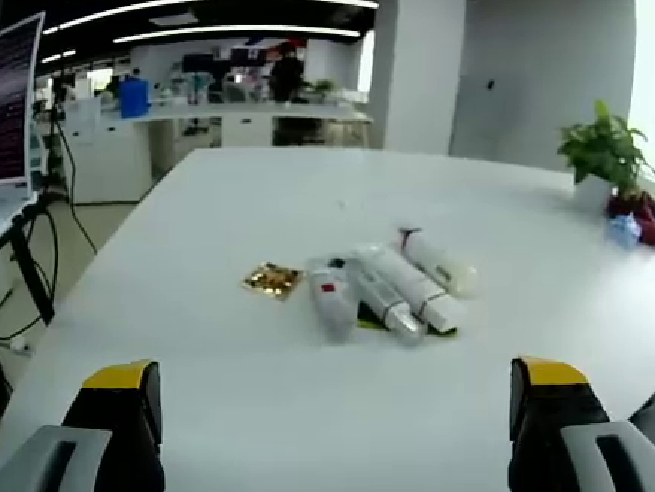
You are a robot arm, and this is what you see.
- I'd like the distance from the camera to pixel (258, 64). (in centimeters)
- 425cm
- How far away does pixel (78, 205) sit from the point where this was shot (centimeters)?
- 222cm
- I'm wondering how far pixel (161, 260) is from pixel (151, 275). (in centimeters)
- 4cm
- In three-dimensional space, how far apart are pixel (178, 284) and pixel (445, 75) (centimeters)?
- 296cm
